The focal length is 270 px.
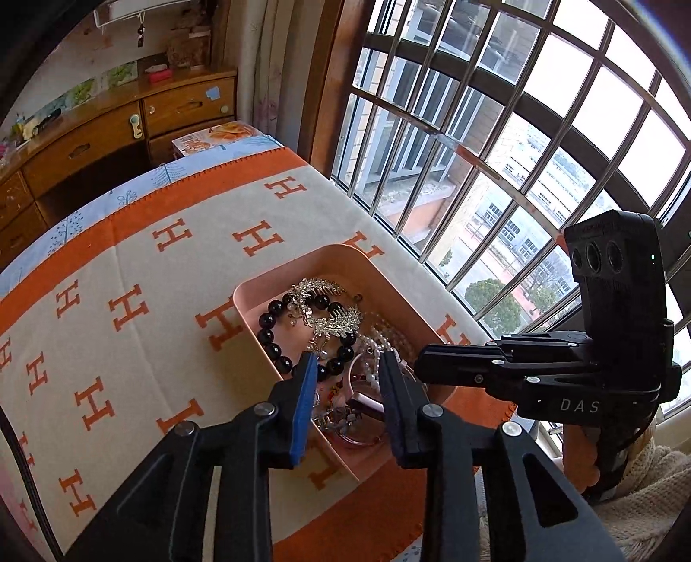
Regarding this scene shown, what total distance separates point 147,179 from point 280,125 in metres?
0.690

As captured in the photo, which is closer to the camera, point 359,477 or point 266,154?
point 359,477

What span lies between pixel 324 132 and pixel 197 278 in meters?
0.729

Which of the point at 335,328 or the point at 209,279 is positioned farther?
the point at 209,279

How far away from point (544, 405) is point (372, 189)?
0.858 meters

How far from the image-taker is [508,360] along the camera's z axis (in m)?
0.139

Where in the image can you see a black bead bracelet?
(270, 322)

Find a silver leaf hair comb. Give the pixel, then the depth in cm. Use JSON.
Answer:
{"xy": [334, 322], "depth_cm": 23.3}

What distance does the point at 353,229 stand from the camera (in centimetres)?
33.7

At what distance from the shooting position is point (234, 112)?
2.418 feet

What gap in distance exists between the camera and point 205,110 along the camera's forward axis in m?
0.662

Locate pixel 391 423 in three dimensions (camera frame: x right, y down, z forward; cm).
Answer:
(1.6, 4.6, 8.4)

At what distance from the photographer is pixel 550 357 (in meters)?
0.129

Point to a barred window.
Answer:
[518, 151]

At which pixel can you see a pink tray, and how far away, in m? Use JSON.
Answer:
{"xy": [345, 255], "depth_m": 0.263}

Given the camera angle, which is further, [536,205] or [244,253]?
[536,205]

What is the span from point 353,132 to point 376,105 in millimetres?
208

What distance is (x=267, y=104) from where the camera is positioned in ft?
2.495

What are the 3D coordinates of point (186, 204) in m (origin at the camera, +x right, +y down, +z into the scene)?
(-0.218, -0.122, 0.307)

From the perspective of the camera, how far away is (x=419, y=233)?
0.766m

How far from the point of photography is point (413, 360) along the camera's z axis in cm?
24.4
